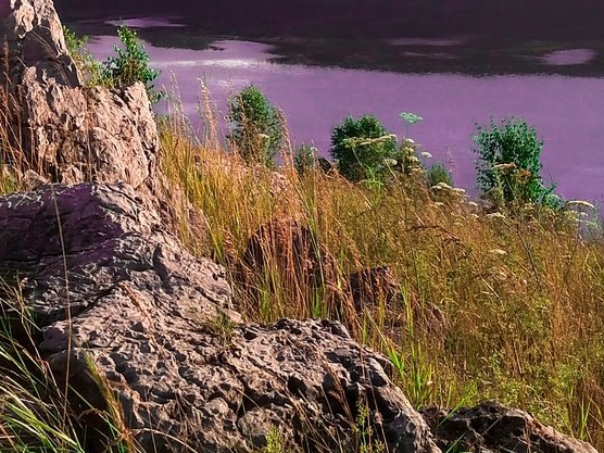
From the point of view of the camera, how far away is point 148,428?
270 centimetres

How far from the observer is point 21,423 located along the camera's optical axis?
2.64 metres

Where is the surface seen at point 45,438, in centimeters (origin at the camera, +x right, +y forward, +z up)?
(-63, 260, -52)

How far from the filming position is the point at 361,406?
115 inches

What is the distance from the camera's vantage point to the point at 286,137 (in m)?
5.72

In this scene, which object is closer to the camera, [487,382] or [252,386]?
[252,386]

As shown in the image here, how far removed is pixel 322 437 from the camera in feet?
9.50

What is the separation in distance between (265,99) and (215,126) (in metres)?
12.9

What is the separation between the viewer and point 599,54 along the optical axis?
5399cm

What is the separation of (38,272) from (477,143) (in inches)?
611

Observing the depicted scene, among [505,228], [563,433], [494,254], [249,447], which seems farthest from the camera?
[505,228]

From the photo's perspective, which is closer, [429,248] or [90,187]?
[90,187]

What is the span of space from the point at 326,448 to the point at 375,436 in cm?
14

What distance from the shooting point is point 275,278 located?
444 cm

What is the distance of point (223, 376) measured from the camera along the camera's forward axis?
287 centimetres

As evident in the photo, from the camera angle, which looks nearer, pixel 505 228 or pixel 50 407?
pixel 50 407

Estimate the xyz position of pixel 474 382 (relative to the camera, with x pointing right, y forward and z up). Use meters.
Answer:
(0.60, 3.87, -0.54)

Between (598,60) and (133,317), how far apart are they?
51818mm

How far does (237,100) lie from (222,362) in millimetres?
5747

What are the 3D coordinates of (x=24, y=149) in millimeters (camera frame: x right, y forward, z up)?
(-1504, 5629, 414)

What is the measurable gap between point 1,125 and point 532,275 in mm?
2813

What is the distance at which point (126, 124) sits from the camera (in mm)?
6198

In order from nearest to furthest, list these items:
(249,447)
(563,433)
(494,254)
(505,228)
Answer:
(249,447)
(563,433)
(494,254)
(505,228)
